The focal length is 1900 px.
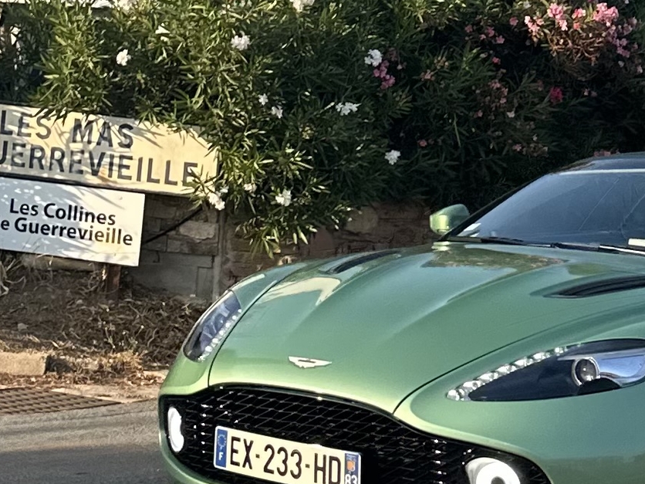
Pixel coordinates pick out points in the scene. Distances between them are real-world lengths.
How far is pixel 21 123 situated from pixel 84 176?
0.55 m

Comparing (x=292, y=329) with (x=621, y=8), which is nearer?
(x=292, y=329)

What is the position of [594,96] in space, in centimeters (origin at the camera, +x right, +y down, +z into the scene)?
(199, -107, 1382)

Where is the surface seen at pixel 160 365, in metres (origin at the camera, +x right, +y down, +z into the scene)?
(-0.95, 0.72, 11.10)

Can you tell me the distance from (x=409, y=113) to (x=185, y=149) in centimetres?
167

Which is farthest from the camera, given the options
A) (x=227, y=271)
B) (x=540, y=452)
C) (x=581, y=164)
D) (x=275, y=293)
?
(x=227, y=271)

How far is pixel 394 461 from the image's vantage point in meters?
5.03

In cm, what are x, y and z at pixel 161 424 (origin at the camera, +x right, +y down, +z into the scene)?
(-48, 55, 572)

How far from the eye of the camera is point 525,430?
194 inches

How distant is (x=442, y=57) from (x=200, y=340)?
286 inches

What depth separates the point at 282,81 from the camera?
11771mm

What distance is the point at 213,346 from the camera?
5624mm

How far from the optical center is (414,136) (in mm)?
12887

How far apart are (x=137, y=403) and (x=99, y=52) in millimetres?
3029

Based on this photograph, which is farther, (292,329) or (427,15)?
(427,15)

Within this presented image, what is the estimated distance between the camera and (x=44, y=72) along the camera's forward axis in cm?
1238

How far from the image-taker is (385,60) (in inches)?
492

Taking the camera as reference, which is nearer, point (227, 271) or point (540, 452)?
point (540, 452)

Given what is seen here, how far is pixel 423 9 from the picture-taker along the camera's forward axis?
12588 mm

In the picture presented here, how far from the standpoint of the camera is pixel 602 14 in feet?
42.4

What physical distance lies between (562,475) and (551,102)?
870cm

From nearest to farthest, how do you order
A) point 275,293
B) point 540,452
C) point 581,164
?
point 540,452 → point 275,293 → point 581,164

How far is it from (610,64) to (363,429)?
865 centimetres
